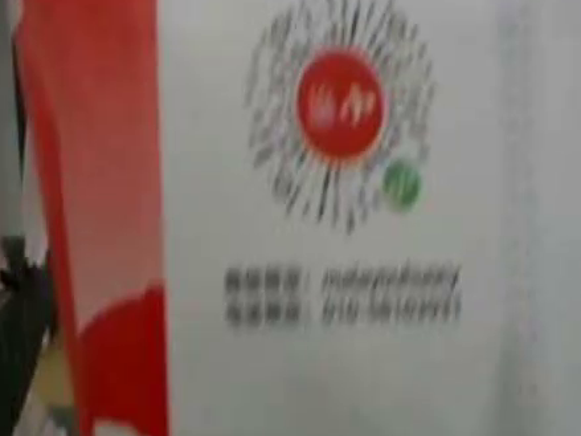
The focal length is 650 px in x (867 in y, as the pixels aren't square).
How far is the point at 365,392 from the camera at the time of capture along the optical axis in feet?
0.53

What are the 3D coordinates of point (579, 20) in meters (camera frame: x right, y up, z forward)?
(0.070, 0.036, 0.162)

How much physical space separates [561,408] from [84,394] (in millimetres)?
128

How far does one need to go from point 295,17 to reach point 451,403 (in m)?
0.08

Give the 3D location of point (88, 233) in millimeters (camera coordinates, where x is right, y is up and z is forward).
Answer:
(-56, -3, 176)

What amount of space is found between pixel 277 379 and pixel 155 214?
0.148ft

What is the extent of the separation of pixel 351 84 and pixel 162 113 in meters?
0.05

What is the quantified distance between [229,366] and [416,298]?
4.9 centimetres

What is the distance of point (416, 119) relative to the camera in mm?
163

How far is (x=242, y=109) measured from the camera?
0.543ft

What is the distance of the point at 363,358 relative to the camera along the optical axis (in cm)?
16.2

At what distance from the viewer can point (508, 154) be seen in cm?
16.2

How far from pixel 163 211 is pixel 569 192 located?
10.1cm

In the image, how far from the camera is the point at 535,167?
16.2 cm

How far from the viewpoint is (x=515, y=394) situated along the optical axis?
15.9 centimetres

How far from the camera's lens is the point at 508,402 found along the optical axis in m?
0.16

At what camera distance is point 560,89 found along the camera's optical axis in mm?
162

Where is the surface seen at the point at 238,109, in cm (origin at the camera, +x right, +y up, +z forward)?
(-1.3, 2.0, 16.6)
